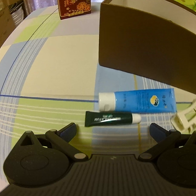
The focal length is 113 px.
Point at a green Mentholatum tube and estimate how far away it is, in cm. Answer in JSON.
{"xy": [111, 120], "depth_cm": 15.7}
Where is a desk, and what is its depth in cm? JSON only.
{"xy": [53, 63], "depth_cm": 19.7}
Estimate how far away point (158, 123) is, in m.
0.172
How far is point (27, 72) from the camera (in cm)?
18.1
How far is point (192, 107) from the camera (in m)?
0.163
